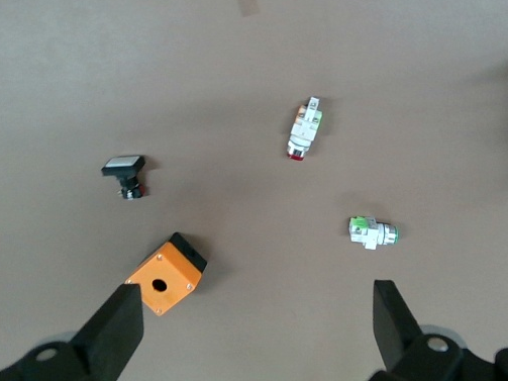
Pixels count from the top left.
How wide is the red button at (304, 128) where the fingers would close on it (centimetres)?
3.0
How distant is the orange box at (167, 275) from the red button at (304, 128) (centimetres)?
27.6
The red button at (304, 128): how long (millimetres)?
82
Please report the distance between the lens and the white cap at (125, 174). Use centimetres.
53.4
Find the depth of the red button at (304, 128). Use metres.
0.492
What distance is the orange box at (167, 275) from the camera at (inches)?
21.0
